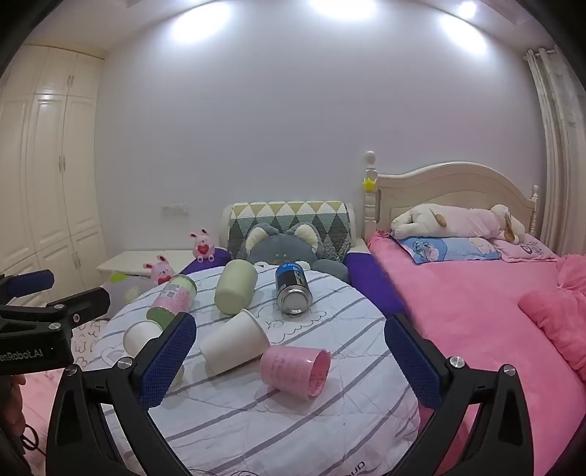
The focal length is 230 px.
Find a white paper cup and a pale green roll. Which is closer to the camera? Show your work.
White paper cup: pixel (241, 339), depth ≈ 27.2 cm
Pale green roll: pixel (234, 290), depth ≈ 39.4 cm
Compare the depths: 27.2 < 39.4
Closer: white paper cup
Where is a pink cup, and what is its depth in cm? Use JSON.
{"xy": [297, 371], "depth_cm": 21.7}
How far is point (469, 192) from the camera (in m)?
1.093
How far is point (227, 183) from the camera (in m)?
1.311
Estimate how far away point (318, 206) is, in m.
1.220
